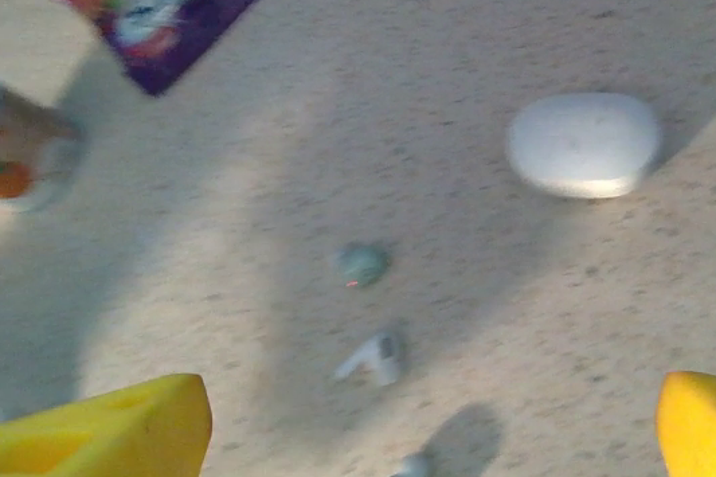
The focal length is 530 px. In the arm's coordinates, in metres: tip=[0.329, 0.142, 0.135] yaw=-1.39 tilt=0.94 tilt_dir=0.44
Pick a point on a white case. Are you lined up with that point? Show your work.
White case: at (585, 144)
Spot straight below the gripper: (541, 425)
Offset right in the image: about 0.031 m
Offset up in the image: about 0.100 m
Image right, in the arm's axes = (cos(yaw), sin(yaw)) = (cos(-1.39), sin(-1.39)) = (0.180, -0.984)
Image up, in the arm's axes = (-sin(yaw), cos(yaw)) = (0.984, 0.180)
Move = offset right * image right + offset up * image up = 0.031 * (0.180, -0.984) + 0.100 * (0.984, 0.180) = (0.104, -0.013) m
Target = tip + move = (0.329, 0.142) + (0.104, -0.013) = (0.433, 0.129) m
Length of the move = sqrt(0.104^2 + (-0.013)^2) = 0.105 m
Lined up (within 0.02 m)? 0.105 >= 0.02, so no
